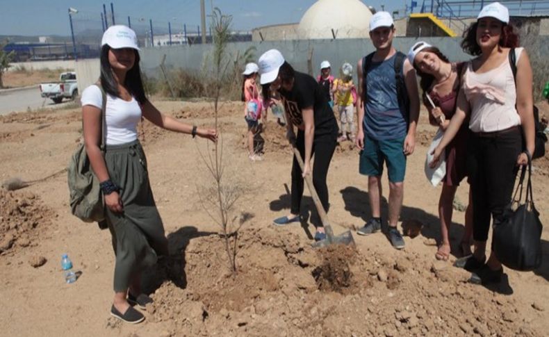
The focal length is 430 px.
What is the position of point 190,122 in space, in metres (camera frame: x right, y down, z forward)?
(-2.06, -1.13, 10.58)

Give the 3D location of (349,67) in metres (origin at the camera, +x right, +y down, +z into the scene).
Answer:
(1.32, -1.78, 7.53)

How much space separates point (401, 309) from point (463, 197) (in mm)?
2608

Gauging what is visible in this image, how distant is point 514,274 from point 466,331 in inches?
37.9

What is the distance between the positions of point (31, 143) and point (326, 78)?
6098mm

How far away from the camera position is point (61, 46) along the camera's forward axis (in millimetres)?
60281

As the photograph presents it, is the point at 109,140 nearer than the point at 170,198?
Yes

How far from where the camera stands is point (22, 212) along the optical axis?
4.57 meters

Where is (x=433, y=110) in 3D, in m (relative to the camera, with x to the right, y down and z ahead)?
(1.16, -0.43, 3.13)

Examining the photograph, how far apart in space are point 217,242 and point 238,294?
1.96 feet

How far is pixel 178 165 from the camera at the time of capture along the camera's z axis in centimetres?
649

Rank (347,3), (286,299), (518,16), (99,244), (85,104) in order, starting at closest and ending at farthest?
(85,104)
(286,299)
(99,244)
(518,16)
(347,3)

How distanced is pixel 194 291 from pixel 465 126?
235 cm

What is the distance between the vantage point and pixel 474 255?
10.4 feet

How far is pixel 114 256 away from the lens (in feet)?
12.2

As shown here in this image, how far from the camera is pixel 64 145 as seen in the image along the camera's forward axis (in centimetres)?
841

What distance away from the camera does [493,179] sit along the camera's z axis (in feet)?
9.08

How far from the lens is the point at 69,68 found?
149 feet

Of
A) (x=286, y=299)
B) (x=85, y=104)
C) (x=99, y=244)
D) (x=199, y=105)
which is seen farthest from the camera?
(x=199, y=105)

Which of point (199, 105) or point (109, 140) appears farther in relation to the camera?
point (199, 105)

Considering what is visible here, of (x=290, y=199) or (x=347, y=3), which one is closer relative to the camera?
(x=290, y=199)

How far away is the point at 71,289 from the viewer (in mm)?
3283

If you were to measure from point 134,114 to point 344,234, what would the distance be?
73.6 inches
